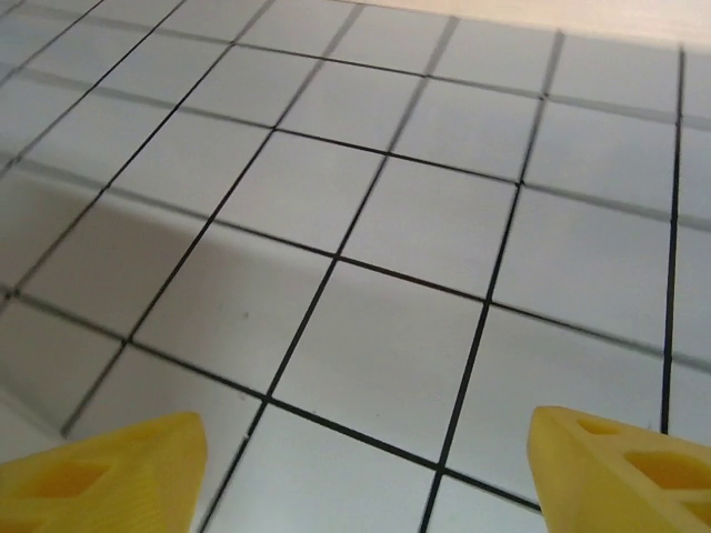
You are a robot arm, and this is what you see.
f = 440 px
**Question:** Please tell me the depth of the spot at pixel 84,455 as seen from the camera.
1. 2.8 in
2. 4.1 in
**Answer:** 1. 2.8 in

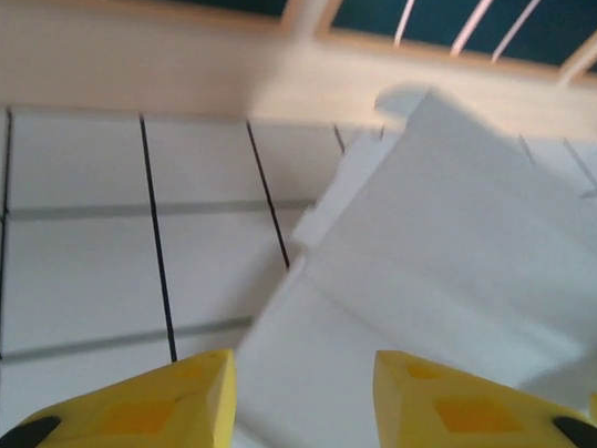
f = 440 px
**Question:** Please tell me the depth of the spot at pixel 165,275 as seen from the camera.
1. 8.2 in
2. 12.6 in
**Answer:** 2. 12.6 in

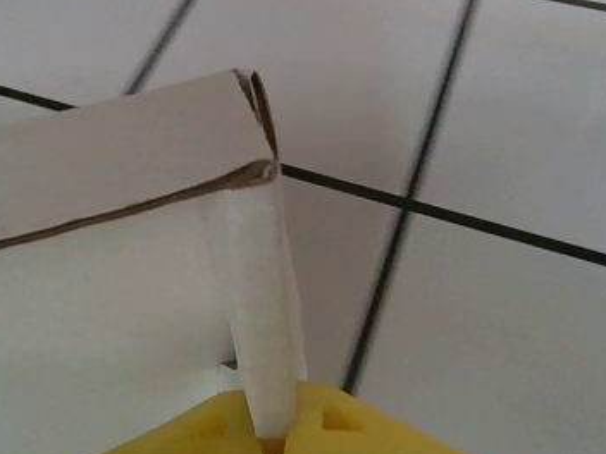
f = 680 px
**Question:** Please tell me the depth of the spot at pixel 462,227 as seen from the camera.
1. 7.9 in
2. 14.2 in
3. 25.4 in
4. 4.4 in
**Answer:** 1. 7.9 in

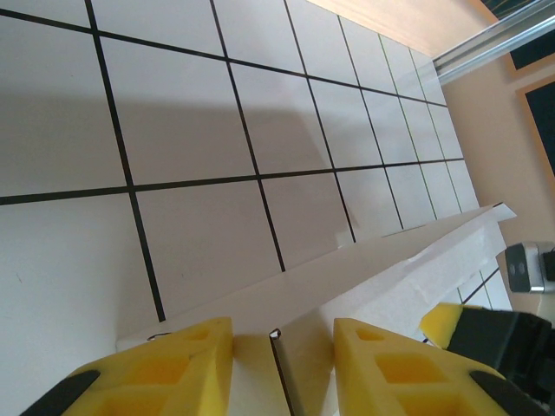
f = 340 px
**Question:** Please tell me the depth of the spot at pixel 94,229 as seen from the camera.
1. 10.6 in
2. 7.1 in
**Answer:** 2. 7.1 in

